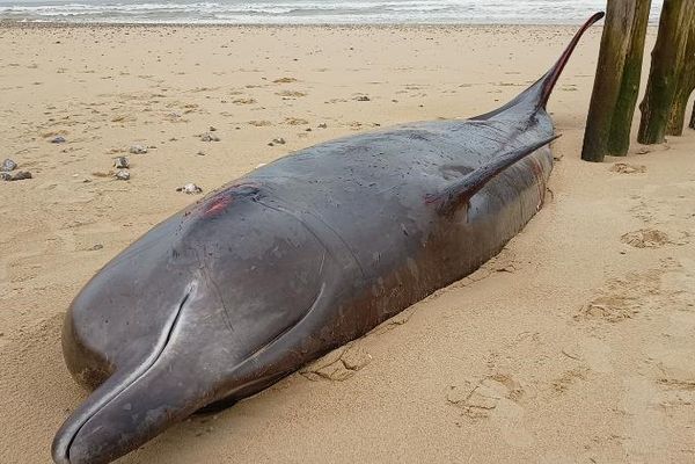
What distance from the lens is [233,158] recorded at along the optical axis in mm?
4828

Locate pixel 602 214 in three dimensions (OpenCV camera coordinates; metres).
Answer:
(1.45, -0.10, 3.71)

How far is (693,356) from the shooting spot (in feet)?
7.61

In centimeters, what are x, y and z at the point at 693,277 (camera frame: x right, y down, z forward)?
(152, 20, 287)

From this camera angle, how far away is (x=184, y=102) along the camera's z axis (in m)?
6.88

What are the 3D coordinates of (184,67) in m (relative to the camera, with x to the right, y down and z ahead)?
(-2.38, -2.39, 9.52)

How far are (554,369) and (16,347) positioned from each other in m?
1.98

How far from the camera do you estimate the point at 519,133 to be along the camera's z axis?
4.00 meters

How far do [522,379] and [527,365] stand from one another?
0.30ft

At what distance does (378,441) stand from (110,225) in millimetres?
2270

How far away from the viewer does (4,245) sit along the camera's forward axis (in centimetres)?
338

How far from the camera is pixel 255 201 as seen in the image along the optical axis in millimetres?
2248

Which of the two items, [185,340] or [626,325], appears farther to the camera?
[626,325]

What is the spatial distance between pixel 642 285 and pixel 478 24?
15006 mm

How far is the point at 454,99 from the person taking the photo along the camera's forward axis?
6969 mm

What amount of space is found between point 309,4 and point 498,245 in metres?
24.0

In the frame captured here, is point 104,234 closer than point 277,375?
No

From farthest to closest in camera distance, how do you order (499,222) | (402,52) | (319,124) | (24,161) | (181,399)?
(402,52), (319,124), (24,161), (499,222), (181,399)

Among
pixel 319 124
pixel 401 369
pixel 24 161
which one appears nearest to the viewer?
pixel 401 369

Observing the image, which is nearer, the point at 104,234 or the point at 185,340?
the point at 185,340

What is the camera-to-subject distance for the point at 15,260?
3.21 m

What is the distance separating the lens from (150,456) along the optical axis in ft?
6.23

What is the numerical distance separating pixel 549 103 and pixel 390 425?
211 inches
